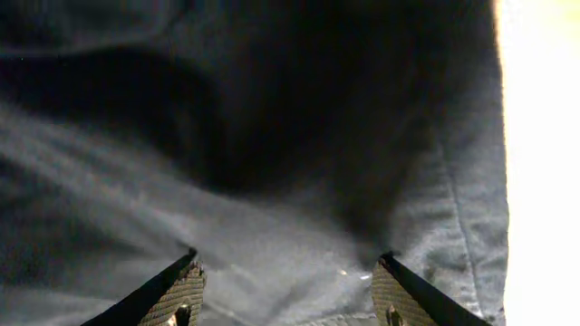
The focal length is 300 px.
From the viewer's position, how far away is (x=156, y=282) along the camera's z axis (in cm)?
7.1

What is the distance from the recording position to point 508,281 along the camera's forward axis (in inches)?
4.53

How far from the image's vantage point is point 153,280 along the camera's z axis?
7.2 centimetres

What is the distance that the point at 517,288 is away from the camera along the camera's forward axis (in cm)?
11.8

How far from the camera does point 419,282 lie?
71mm

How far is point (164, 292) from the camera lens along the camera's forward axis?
6.9 cm

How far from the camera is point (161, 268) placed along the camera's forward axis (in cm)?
11.4

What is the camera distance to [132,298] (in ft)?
0.207

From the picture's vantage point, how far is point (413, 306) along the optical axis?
6.7cm
